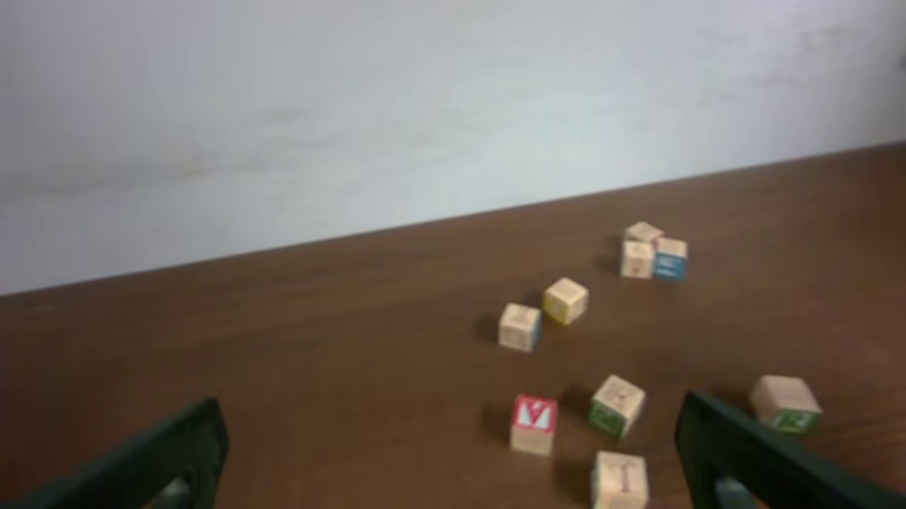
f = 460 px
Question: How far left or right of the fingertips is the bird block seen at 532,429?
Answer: 5.9 centimeters to the right

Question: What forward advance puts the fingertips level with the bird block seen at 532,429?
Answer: 17.6 centimeters

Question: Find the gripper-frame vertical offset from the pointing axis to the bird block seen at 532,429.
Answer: 19.1 centimeters down

